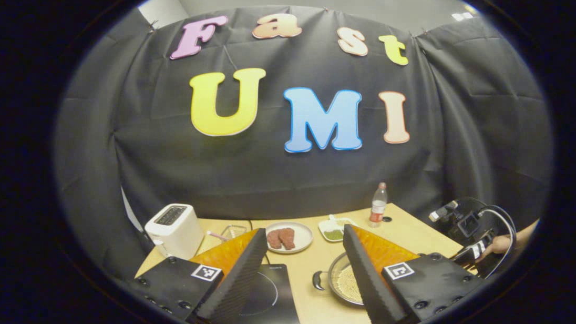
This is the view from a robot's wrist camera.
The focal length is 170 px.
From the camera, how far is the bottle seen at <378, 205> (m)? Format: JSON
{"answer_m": 0.616}
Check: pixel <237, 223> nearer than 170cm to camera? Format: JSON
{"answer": true}
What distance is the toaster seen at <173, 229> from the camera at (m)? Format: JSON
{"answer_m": 0.404}
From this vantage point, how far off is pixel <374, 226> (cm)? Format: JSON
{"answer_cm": 63.8}
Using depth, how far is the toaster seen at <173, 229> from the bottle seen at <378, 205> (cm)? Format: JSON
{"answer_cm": 78.2}
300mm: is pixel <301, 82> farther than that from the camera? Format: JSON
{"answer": true}
